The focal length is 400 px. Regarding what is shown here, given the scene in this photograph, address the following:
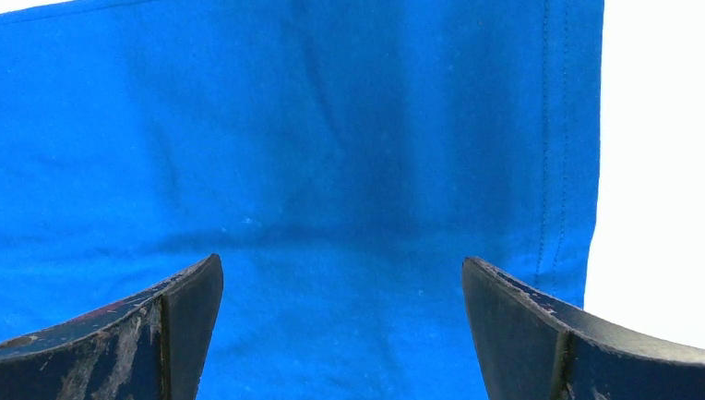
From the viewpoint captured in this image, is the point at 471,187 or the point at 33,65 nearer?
the point at 471,187

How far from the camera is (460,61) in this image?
14.9cm

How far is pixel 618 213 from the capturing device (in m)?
0.152

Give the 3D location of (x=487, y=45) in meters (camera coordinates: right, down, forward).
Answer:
(0.049, -0.056, 0.146)

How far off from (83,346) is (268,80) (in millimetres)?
121

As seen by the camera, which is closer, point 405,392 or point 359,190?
point 359,190

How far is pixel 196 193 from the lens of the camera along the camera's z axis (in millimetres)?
182

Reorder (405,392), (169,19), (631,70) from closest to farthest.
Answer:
(631,70) < (169,19) < (405,392)

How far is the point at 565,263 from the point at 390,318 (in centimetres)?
7.7

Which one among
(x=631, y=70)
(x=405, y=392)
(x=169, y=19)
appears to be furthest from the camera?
(x=405, y=392)

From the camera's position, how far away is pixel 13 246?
21.0 centimetres

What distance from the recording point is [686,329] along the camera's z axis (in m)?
0.158

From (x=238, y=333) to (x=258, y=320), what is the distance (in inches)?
0.56

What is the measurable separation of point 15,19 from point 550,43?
0.225 m

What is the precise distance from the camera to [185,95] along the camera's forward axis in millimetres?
171

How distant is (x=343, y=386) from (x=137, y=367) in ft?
0.421

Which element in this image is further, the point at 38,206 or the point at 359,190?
the point at 38,206

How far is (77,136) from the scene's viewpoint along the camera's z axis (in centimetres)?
18.6

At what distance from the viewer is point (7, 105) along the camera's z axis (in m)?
0.189

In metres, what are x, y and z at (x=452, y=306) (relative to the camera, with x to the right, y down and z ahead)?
(0.044, 0.047, 0.173)

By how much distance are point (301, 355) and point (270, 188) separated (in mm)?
84

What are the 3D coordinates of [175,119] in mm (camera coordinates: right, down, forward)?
(-78, -35, 175)

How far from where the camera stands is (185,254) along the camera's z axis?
0.629 feet
